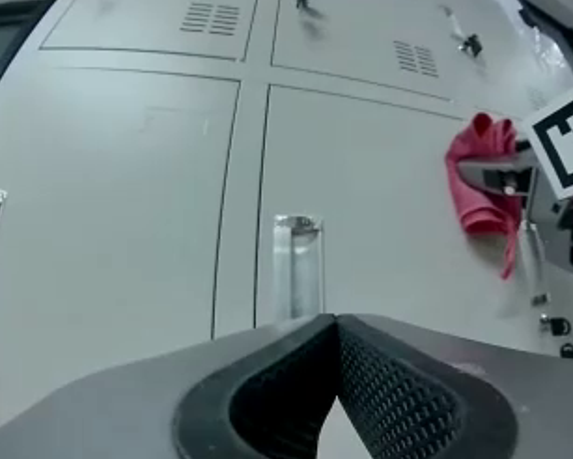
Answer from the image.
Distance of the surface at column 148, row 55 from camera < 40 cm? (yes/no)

yes

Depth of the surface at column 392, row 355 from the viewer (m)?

0.079 m

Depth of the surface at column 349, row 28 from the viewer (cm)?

32.5 cm

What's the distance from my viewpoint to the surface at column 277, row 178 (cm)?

25.5 cm

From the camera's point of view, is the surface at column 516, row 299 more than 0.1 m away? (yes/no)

yes

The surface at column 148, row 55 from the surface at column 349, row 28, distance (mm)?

269 mm

